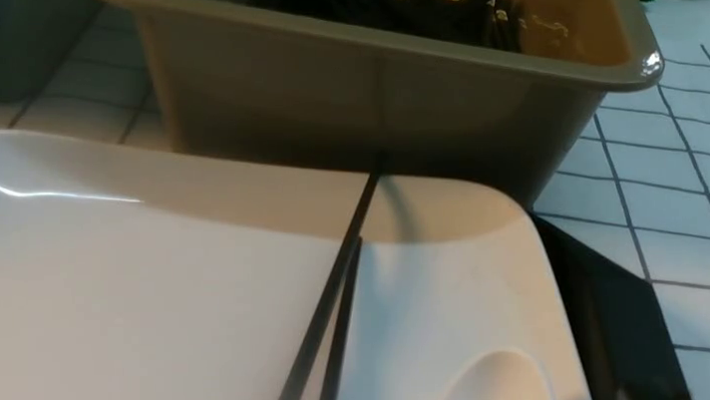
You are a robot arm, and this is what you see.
What is the depth value of the black plastic tray at x=610, y=302?
Answer:
About 32.8 cm from the camera.
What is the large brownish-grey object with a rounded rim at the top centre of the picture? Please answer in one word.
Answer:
Container
What is the distance between the camera and the large white rounded-square plate at x=73, y=332?
Answer:
Close to 31.4 cm.
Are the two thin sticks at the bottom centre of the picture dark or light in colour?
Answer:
The two thin sticks are dark in colour.
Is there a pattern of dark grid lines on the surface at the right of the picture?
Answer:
Yes, the surface at the right has a pattern of dark grid lines.
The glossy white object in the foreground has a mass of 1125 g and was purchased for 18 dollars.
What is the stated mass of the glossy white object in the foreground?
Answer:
The stated mass of the glossy white object is 1125 g.
